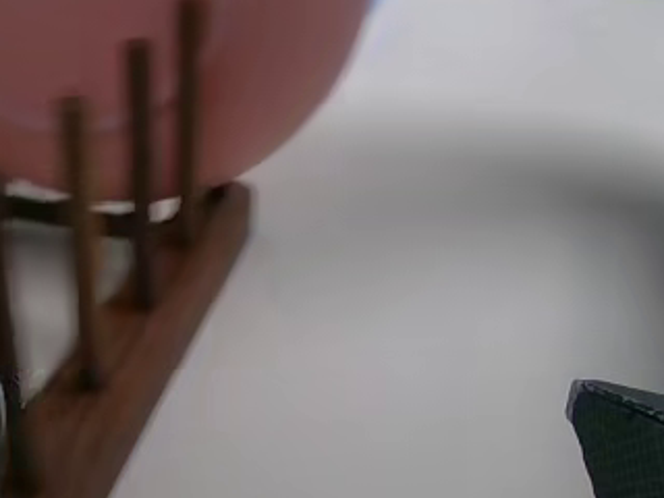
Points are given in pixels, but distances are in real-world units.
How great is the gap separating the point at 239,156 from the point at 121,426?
0.108 metres

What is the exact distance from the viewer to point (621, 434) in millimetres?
95

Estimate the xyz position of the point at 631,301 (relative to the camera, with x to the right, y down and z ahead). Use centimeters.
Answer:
(10.3, 1.9, 30.0)

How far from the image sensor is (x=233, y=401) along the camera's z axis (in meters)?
0.236

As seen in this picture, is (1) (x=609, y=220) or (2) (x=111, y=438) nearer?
(2) (x=111, y=438)

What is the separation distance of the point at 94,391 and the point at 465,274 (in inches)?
5.80

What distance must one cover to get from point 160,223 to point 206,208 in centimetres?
2.1

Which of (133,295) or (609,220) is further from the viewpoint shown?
(609,220)

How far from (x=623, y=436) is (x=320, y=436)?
0.140m

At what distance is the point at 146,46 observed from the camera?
0.719ft

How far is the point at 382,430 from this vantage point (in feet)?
0.757

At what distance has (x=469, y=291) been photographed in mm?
295

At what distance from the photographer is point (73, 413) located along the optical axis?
0.201 meters

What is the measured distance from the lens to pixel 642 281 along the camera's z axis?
314 mm

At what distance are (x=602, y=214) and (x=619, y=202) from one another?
0.015m

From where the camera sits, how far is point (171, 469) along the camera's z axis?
21.0 centimetres

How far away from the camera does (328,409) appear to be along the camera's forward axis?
0.236m

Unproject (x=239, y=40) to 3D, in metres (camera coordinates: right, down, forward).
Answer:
(-0.028, -0.061, 0.249)

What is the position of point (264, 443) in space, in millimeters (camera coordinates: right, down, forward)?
(-18, 54, 222)

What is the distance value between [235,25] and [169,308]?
0.086 metres
